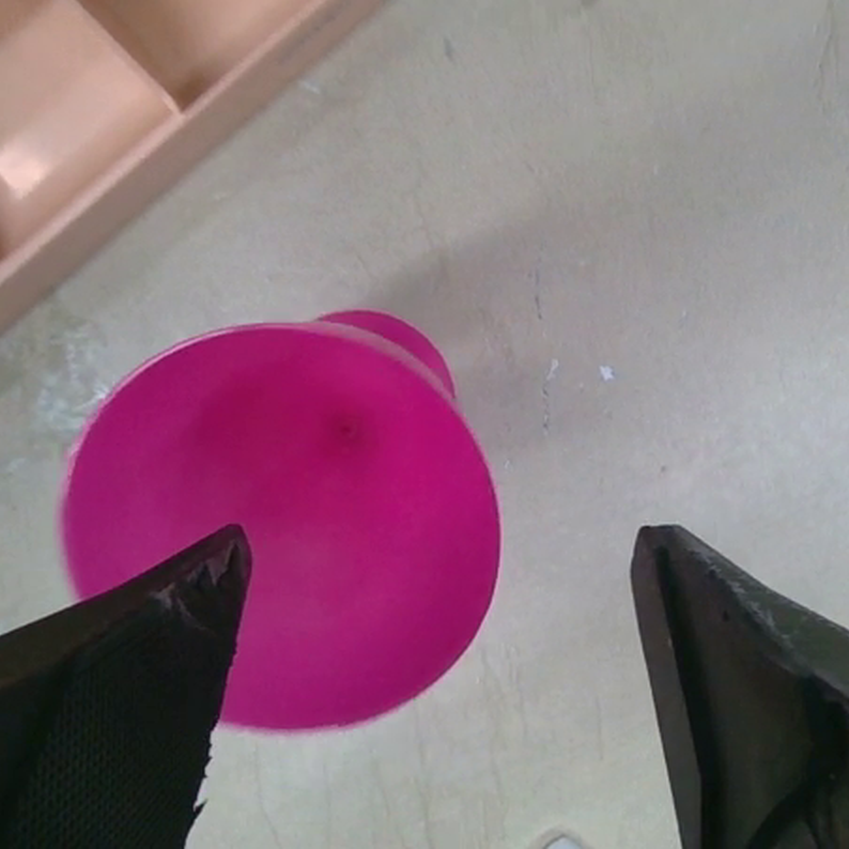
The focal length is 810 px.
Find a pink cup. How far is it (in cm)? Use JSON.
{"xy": [280, 431], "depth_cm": 23.2}
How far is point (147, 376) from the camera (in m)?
0.151
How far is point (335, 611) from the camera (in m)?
0.194
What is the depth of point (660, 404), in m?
0.327
